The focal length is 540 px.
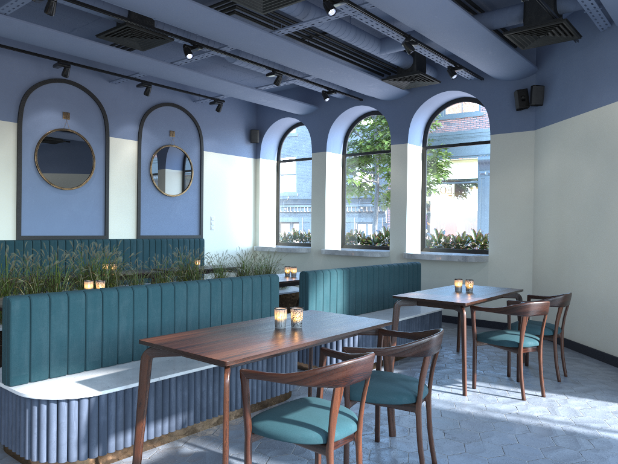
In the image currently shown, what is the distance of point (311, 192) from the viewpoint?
33.3 ft

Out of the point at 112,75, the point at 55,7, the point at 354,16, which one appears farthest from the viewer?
the point at 112,75

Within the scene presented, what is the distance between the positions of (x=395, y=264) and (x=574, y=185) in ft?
7.37

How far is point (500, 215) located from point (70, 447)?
6097 millimetres

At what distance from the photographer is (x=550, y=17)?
17.7 feet

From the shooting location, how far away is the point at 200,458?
313 centimetres

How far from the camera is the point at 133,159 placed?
27.3 feet

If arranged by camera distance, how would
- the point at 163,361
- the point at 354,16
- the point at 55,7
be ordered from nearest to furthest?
the point at 163,361 < the point at 55,7 < the point at 354,16

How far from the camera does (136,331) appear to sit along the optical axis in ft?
11.8

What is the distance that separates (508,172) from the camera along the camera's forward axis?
7278 millimetres

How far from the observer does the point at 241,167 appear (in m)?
10.1

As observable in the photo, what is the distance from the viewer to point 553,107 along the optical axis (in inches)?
261

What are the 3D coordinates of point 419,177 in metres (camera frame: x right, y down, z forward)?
(1.78, -0.88, 8.58)

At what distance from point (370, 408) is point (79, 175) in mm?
5619

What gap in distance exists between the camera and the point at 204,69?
870 centimetres

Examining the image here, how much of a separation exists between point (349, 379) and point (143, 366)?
1.17 m

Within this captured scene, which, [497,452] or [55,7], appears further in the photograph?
[55,7]

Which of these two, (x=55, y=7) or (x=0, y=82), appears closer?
(x=55, y=7)

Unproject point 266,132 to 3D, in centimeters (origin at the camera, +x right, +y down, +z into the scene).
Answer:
(-81, -190, 1021)

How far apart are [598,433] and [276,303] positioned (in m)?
2.57

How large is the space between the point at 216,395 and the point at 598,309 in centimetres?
426

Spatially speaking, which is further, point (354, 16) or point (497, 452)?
point (354, 16)

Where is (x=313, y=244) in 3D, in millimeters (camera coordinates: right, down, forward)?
(80, 229, 9450)
